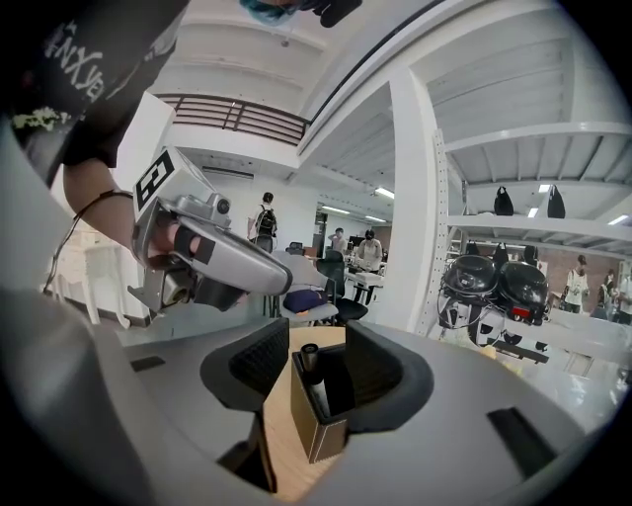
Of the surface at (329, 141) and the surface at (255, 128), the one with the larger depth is the surface at (255, 128).
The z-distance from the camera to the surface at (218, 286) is 0.5 feet.
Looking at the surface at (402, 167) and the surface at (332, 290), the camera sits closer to the surface at (402, 167).
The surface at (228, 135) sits 7.3 feet from the camera.
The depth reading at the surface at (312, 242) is 15.5 feet.
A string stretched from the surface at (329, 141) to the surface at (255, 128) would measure 6.0 feet.
